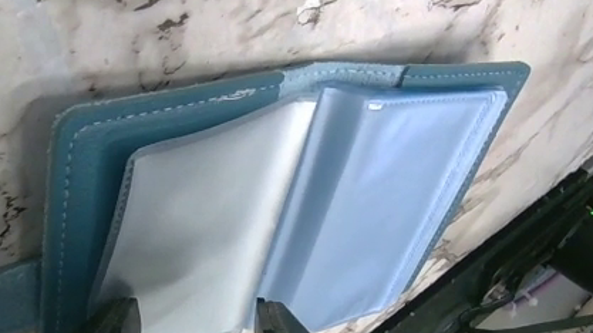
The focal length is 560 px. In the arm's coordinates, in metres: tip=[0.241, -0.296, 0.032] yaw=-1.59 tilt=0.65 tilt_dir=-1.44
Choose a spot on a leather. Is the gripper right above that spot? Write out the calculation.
Leather: at (31, 295)
Going straight down, the gripper lands at: (176, 290)
Error right in the picture ≈ -0.035 m
Error up in the picture ≈ 0.017 m
Picture right, in the arm's axes = (cos(yaw), sin(yaw)) = (cos(-1.59), sin(-1.59)) = (-0.019, -1.000)
Picture up, in the arm's axes = (-sin(yaw), cos(yaw)) = (1.000, -0.019)
Move = error right × picture right + error up × picture up = -0.035 × (-0.019, -1.000) + 0.017 × (1.000, -0.019) = (0.018, 0.035) m
New position = tip + move = (0.241, -0.296) + (0.018, 0.035) = (0.259, -0.261) m
Distance to move = √(0.018² + 0.035²) = 0.039 m
Lined up (within 0.02 m)? 0.039 ≥ 0.02, so no
